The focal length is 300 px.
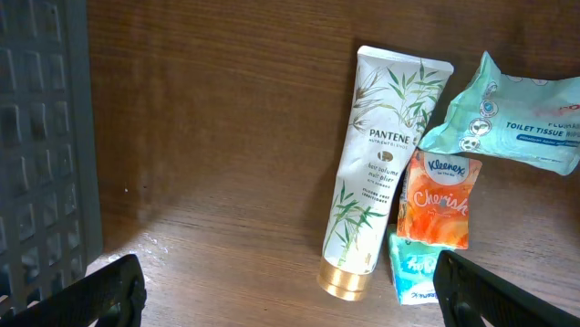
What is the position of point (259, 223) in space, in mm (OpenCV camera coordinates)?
(-31, 61, 304)

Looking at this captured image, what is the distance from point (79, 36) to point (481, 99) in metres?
0.339

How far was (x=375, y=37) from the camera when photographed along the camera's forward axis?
0.248m

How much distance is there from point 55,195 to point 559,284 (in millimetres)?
466

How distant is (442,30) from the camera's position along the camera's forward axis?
0.788ft

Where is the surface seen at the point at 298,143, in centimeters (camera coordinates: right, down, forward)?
(0.8, -1.8, 27.9)

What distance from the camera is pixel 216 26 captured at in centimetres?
26.3

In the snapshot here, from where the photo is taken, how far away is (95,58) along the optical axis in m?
0.284

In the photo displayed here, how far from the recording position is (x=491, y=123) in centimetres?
21.1

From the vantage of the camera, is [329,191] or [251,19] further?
[329,191]

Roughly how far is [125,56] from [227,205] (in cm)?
17.3

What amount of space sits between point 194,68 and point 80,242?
206 mm

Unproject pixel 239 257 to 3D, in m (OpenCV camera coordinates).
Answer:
(-0.054, 0.100, 0.317)

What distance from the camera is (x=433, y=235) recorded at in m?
0.233

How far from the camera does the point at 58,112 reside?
243 millimetres

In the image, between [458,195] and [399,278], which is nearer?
[458,195]

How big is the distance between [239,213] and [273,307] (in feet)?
0.380

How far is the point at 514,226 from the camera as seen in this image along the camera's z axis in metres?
0.271

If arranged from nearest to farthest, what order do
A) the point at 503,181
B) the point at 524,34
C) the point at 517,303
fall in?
the point at 517,303 → the point at 524,34 → the point at 503,181

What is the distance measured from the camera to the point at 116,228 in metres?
0.330

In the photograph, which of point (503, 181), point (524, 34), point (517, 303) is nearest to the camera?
point (517, 303)

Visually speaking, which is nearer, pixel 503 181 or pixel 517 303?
pixel 517 303

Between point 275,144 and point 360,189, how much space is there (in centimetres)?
8.9
